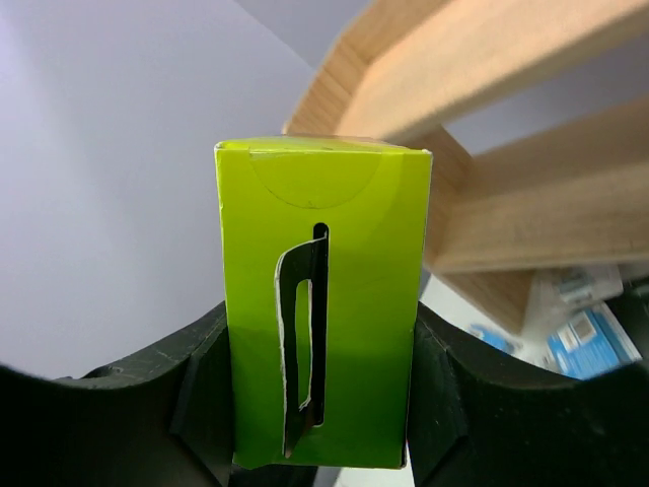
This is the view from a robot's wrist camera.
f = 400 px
The distance from the camera to pixel (390, 410) is 11.0 centimeters.
The z-distance from the camera to pixel (244, 202) is 9.4 centimeters.
Out of pixel (368, 413) and pixel (65, 56), closest to the camera is pixel (368, 413).
The range from the camera to pixel (518, 307) is 63.0 centimeters.
Comparing how far pixel (236, 25) and pixel (31, 347) are from the camera, the nearer is pixel (31, 347).
